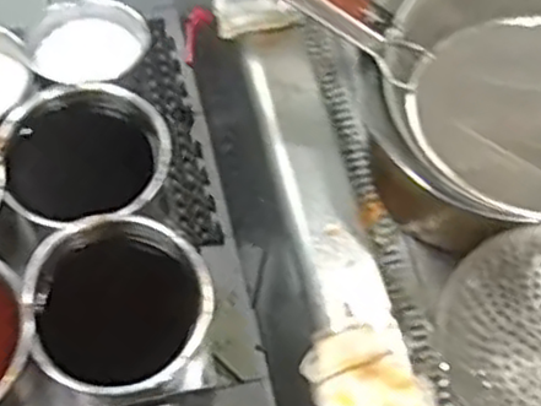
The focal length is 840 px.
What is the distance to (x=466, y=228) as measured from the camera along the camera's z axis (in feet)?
2.896

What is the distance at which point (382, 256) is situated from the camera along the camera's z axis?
0.896m

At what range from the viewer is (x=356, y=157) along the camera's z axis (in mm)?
956

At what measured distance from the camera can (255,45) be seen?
0.974 metres

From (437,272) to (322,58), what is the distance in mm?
299

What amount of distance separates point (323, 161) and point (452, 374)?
26.4 centimetres

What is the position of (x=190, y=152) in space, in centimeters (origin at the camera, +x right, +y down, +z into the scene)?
(-17.9, -11.2, 186.5)

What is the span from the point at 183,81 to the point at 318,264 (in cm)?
115.3

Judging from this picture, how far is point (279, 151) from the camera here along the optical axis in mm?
904

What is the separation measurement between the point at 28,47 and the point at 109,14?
9.1cm

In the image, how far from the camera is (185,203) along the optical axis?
1.802 meters

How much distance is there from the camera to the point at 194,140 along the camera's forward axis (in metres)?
1.873

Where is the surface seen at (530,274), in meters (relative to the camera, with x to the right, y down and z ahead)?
(0.259, 0.071, 0.846)

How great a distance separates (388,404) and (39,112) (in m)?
0.426

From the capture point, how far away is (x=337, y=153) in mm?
927

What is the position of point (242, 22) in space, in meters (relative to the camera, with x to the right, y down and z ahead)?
(-0.033, -0.203, 0.948)

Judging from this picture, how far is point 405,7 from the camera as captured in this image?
820mm

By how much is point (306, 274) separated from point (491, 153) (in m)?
0.220
